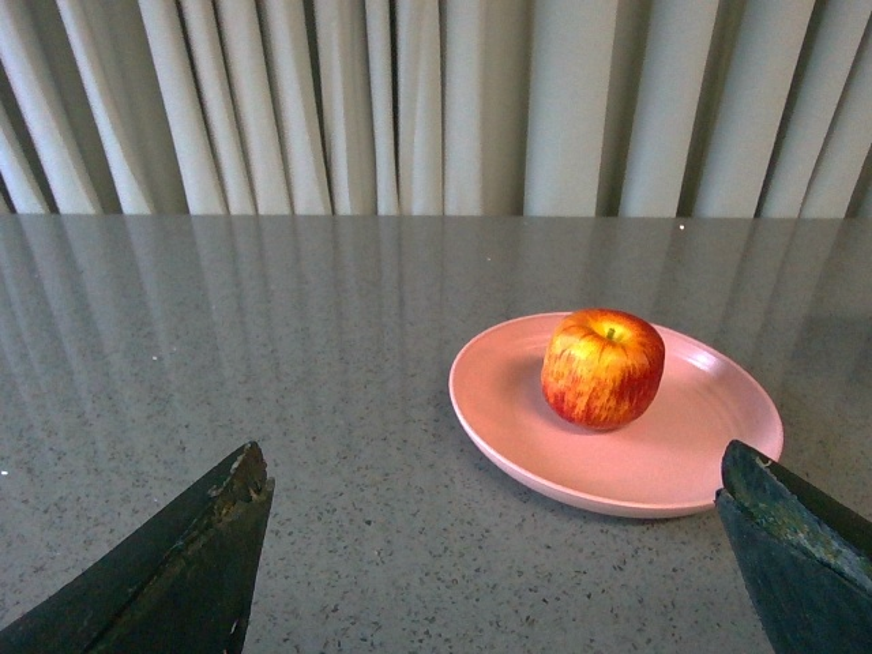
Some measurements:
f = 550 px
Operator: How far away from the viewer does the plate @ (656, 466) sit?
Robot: about 309 mm
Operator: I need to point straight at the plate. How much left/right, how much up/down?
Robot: right by 117 mm and down by 150 mm
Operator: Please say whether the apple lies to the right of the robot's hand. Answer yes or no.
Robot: yes
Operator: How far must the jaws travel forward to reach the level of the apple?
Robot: about 176 mm
